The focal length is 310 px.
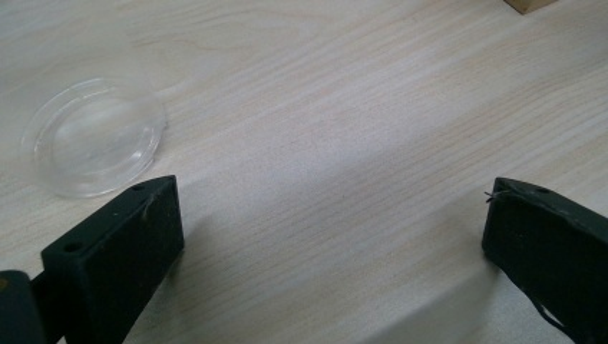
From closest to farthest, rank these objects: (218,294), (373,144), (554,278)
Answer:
(554,278) < (218,294) < (373,144)

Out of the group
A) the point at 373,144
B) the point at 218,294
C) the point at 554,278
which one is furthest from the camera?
the point at 373,144

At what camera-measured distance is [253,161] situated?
10.9 centimetres

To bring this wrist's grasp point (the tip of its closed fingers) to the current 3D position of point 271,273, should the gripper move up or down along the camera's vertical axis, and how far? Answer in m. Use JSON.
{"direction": "down", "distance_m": 0.022}

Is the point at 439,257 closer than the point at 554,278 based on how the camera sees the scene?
No

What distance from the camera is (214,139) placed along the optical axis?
0.372 feet

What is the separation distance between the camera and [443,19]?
141mm

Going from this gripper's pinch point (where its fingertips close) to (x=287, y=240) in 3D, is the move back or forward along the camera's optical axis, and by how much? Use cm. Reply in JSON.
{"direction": "back", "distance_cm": 1.7}

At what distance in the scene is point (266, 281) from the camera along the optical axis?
91 mm

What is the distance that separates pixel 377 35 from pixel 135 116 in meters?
0.11

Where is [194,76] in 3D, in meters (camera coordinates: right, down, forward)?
(-0.045, -0.039, 0.128)

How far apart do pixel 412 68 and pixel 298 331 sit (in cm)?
10.7

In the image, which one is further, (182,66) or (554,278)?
(182,66)

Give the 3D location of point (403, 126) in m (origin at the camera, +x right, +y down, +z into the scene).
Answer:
(0.037, -0.017, 0.114)

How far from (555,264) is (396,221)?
0.04 m

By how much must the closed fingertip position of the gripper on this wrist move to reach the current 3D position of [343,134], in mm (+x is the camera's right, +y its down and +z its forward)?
(5, -21, 0)

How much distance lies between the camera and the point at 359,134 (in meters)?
0.11

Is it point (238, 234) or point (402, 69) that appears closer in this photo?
point (238, 234)

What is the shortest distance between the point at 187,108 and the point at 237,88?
21 millimetres

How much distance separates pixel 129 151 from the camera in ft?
0.37

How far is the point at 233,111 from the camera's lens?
119mm

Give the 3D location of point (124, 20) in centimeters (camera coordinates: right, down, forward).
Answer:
(-8.4, -7.1, 14.4)

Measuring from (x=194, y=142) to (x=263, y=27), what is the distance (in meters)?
0.06

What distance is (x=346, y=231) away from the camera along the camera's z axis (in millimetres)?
97

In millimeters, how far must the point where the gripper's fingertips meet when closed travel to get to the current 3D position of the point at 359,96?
39

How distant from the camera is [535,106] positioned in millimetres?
118

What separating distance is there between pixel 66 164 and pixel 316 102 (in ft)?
0.31
